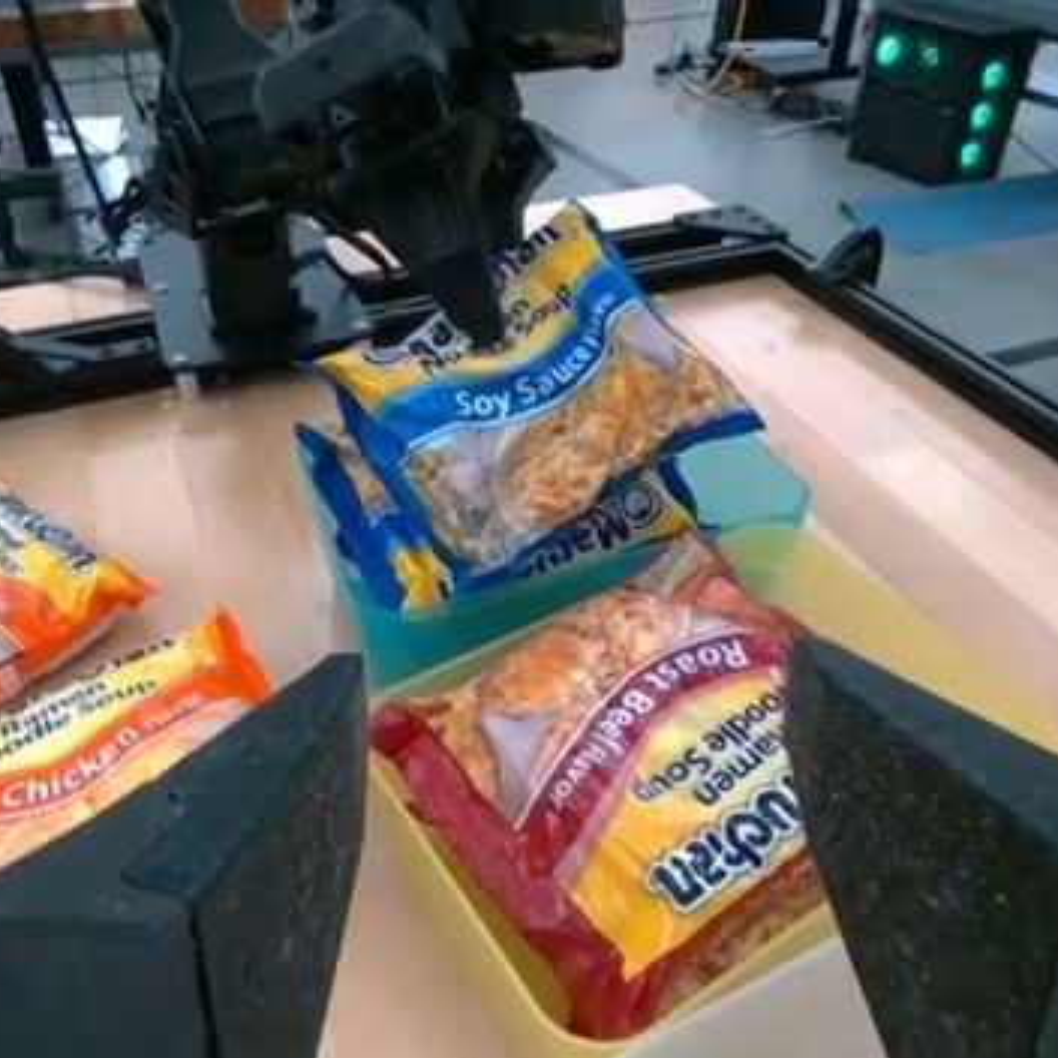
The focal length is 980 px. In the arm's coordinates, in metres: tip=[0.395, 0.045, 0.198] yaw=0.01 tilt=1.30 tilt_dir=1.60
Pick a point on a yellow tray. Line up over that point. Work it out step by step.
Yellow tray: pixel (909, 626)
Going straight down, the gripper lands: below the picture
Gap right in the picture ≈ 0.130 m
Gap up in the picture ≈ 0.179 m
Picture right, in the arm's axes = (cos(yaw), sin(yaw)) = (cos(0.01), sin(0.01)) = (1.000, 0.010)
Picture up, in the arm's axes = (-sin(yaw), cos(yaw)) = (-0.010, 1.000)
Move = gap right × picture right + gap up × picture up = 0.130 × (1.000, 0.010) + 0.179 × (-0.010, 1.000) = (0.128, 0.180) m
New position = tip + move = (0.395, 0.045) + (0.128, 0.180) = (0.523, 0.225) m
Length of the move = √(0.128² + 0.180²) = 0.221 m
Lined up already (within 0.02 m)? 0.221 ≥ 0.02, so no
